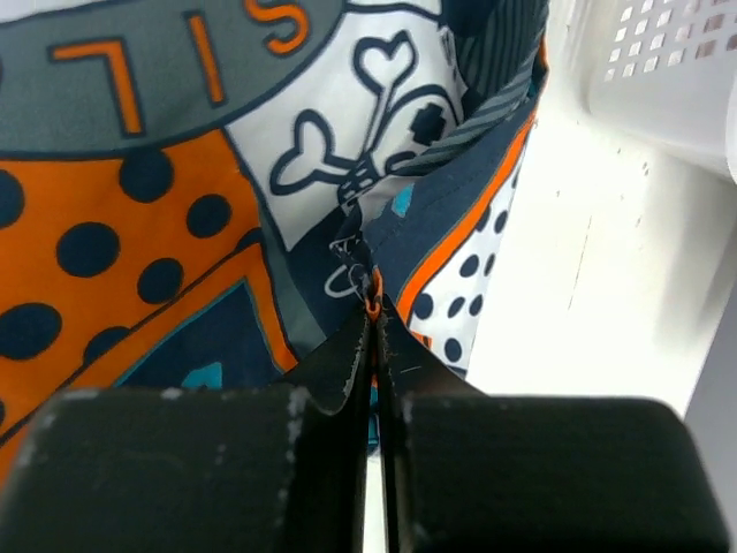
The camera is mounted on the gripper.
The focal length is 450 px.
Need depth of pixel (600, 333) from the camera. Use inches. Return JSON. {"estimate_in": 14.9}
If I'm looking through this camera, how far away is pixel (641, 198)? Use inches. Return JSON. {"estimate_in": 14.3}
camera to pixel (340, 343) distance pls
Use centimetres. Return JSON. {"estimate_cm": 10.9}
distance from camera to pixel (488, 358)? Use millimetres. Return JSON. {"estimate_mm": 323}
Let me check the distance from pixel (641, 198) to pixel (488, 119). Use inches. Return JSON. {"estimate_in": 10.8}
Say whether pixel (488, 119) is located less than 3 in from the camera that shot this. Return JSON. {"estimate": false}
